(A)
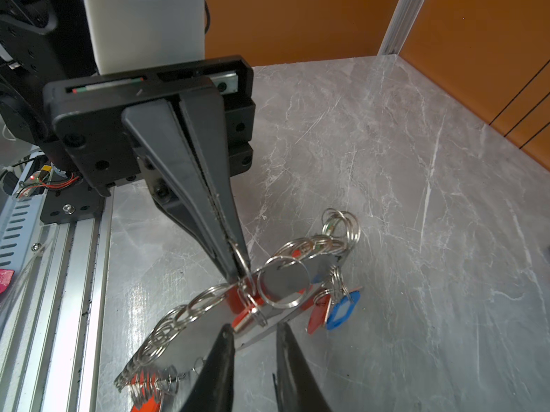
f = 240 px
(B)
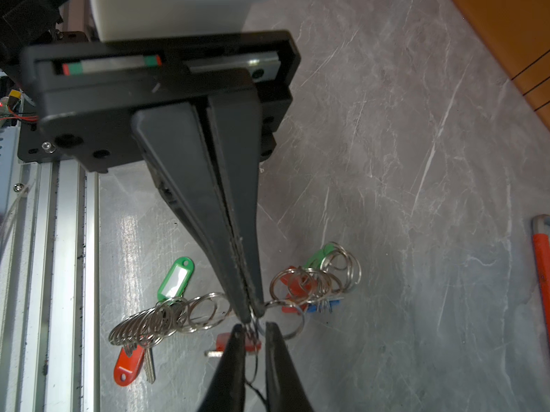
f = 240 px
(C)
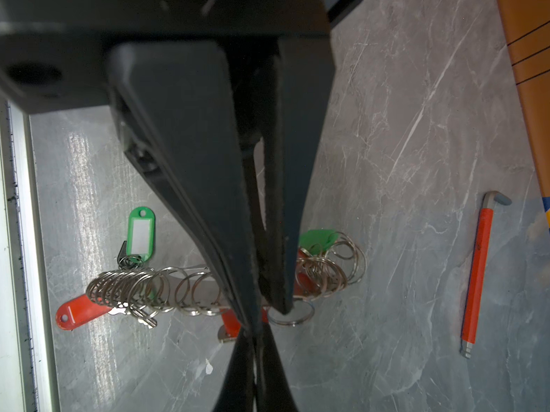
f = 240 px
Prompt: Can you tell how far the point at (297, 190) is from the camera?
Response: 70 mm

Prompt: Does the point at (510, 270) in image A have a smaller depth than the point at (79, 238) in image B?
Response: no

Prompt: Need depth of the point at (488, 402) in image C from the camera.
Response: 357 mm

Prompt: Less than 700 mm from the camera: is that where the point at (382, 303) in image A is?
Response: yes

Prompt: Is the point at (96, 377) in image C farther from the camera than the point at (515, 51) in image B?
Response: no

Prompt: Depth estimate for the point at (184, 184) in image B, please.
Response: 79 mm

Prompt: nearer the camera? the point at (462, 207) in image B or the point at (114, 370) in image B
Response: the point at (114, 370) in image B

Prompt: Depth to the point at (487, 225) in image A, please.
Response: 364 mm

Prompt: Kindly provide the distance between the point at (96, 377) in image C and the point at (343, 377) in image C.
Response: 249 mm

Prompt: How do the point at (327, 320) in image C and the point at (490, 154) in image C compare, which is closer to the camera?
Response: the point at (327, 320) in image C

